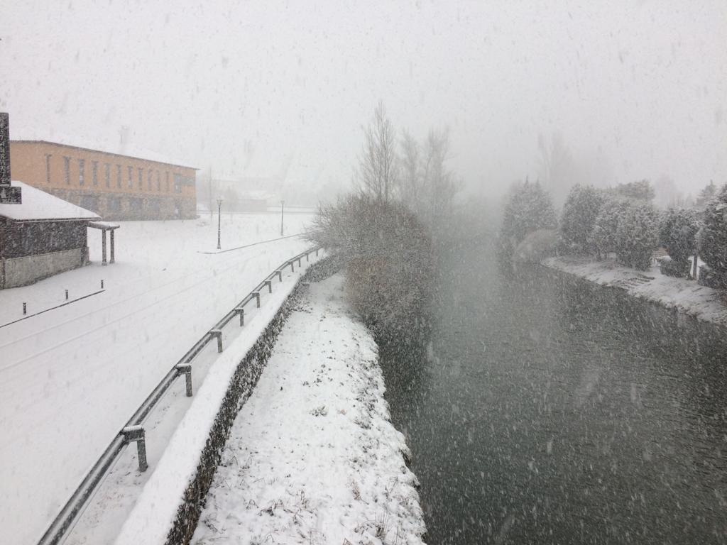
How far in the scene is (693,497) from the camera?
813cm

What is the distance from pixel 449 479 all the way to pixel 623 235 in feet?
87.3

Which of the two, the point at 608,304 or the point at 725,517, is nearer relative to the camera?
the point at 725,517

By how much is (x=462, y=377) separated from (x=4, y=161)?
17.2 meters

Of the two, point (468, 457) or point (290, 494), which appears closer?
point (290, 494)

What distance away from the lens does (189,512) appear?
528 cm

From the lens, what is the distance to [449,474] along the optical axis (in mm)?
9000

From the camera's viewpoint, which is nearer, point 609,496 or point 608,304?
point 609,496

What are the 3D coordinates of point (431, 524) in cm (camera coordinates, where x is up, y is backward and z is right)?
(-467, -763, 126)

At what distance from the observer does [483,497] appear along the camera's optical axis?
27.4ft

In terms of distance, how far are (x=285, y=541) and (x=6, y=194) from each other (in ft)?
52.2

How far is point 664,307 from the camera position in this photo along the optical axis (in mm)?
21922

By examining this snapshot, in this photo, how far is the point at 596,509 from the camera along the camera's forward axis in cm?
795

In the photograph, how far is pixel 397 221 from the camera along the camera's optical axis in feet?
65.0

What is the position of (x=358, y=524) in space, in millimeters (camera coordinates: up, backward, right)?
(-3975, -6488, -73)

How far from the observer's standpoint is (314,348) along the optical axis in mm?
12945

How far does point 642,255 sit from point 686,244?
4.21m

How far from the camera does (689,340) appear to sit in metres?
16.7

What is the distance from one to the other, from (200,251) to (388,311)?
1792cm

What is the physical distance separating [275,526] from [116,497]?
218 centimetres

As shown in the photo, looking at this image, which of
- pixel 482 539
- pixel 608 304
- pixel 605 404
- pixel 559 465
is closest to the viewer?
pixel 482 539

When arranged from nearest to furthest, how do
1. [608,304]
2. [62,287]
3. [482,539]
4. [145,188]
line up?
1. [482,539]
2. [62,287]
3. [608,304]
4. [145,188]

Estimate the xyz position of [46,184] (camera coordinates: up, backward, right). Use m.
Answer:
(6.72, -31.47, -24.28)
